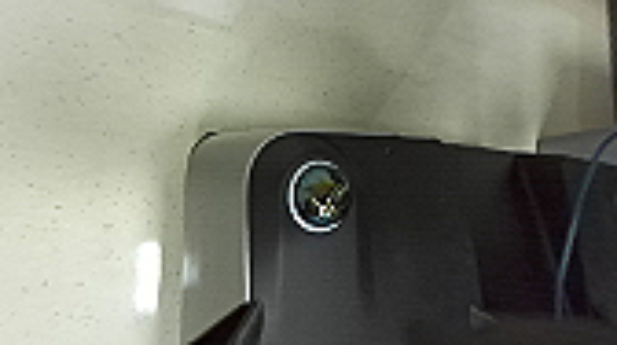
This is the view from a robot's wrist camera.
**What's the depth of the surface at <67, 34> in this frame? Report lengths in centimetres. Round it. Digits only.**
45

**What's the depth of the surface at <523, 200> in this frame? Report lengths in centimetres. Round it. Digits only.**
45

**The surface at <416, 31> to the surface at <185, 64>, how far? Report lengths in centimetres. Round it. Digits only.**
51

**What's the depth of the surface at <354, 269> in this frame? Report lengths in centimetres. Round it. Digits only.**
27

**What depth would a depth sensor at the camera report for the surface at <416, 31>? Report lengths in centimetres. Round it. Digits only.**
74

**Tell me the distance from the viewpoint to the surface at <119, 126>. Report lengths in centimetres. Round it. Digits only.**
47

**Q: distance between the surface at <119, 126> and the surface at <67, 34>? Report lengths in centimetres. Round it. Digits only.**
13

**Please report the distance between the lens and the surface at <185, 64>. Report lengths in centimetres. Round it. Digits only.**
51

